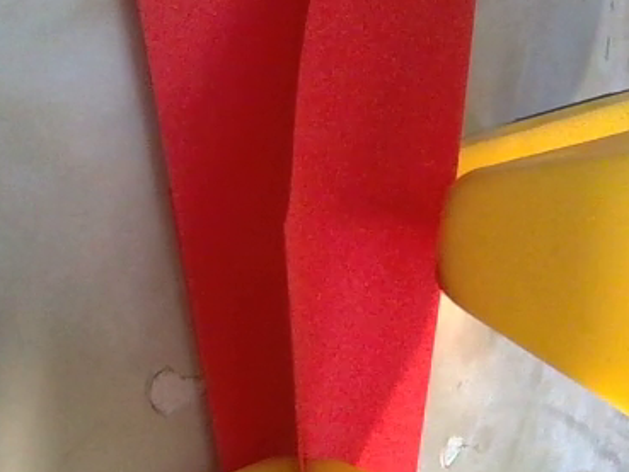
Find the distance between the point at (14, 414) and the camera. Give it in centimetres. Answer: 7
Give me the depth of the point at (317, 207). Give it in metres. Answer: 0.09
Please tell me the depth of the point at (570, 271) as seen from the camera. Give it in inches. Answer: 3
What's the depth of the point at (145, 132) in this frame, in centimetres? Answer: 7
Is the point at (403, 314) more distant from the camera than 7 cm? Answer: Yep
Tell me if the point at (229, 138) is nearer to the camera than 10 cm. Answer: Yep
